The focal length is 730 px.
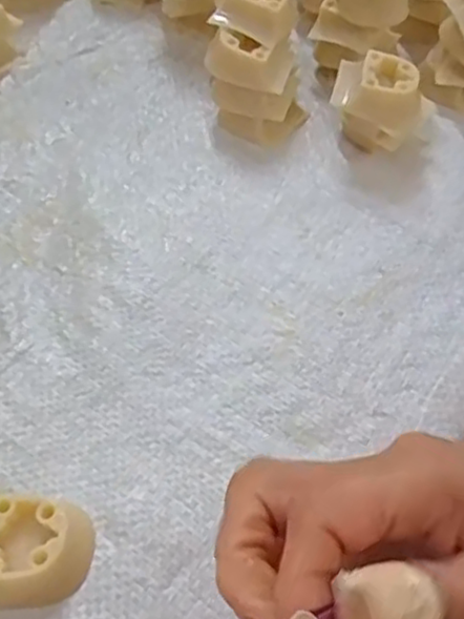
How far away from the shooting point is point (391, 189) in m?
0.380

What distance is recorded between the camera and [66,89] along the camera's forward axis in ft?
1.415

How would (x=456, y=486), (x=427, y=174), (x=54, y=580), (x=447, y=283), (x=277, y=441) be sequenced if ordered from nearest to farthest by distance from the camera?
(x=456, y=486) < (x=54, y=580) < (x=277, y=441) < (x=447, y=283) < (x=427, y=174)

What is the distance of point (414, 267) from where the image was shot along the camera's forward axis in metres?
0.352

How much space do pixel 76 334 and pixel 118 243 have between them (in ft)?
0.178

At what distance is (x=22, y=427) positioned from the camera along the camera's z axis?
0.303 metres

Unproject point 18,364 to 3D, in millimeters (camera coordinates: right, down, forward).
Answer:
(-92, 23, 320)

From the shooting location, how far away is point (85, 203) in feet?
1.236

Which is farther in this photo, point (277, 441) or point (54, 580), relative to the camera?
point (277, 441)

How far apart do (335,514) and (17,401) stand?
171 mm

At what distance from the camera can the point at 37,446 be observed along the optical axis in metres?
0.299

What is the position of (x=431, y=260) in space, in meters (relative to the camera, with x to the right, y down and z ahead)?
(0.098, -0.024, 0.354)

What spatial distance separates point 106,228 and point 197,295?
0.200 ft

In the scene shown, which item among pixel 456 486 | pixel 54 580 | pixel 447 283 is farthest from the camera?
pixel 447 283

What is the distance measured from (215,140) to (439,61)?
136 mm

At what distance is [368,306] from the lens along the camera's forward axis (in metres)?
0.339

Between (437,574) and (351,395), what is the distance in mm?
132

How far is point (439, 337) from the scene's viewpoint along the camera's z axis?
329 mm

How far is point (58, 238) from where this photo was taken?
363mm

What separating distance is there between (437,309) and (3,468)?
0.201 m

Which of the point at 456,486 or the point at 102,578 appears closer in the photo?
the point at 456,486

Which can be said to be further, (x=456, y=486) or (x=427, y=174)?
(x=427, y=174)

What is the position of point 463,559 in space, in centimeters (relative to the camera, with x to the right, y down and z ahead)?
(5.8, 6.3, 18.3)
